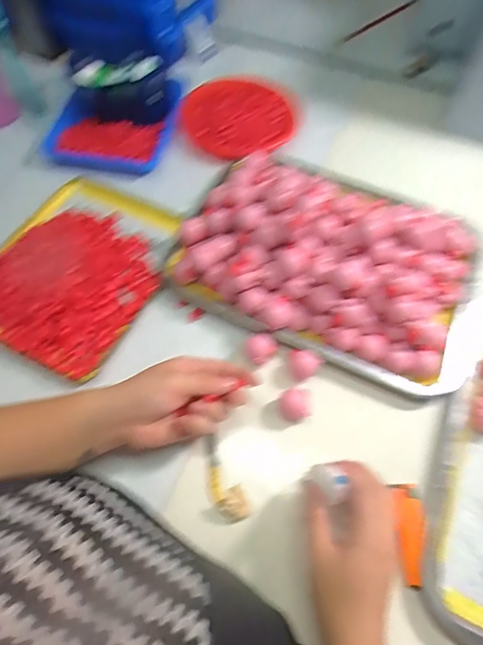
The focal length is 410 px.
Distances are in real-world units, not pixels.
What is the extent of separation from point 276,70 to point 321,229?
1.375 feet

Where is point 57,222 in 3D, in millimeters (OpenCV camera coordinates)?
(-241, -131, 527)

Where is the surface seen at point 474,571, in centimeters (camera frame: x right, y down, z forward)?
(20.3, 21.7, 35.9)

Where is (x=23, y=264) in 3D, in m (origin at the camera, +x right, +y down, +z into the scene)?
(-0.263, -0.070, 0.486)

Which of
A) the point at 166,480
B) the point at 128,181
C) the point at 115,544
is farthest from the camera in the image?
the point at 128,181

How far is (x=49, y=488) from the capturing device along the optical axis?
0.298 metres

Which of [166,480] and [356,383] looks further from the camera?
[356,383]

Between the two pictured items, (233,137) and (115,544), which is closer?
(115,544)

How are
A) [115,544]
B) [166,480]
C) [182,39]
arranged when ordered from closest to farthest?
[115,544] → [166,480] → [182,39]

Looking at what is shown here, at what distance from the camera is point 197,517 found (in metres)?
0.384

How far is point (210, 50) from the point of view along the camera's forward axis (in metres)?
0.709

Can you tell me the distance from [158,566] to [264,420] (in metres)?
0.181

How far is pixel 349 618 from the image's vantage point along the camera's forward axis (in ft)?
0.970

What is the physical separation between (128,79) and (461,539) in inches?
26.63

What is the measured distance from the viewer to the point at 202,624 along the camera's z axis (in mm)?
247

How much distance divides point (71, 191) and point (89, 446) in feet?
1.213

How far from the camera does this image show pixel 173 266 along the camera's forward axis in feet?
1.601

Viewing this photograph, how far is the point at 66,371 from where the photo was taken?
43.7cm

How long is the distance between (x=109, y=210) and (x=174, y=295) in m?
0.173

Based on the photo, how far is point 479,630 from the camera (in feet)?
1.111

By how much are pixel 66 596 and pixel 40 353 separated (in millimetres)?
275

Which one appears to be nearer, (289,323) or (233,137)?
(289,323)

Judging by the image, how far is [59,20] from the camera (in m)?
0.684
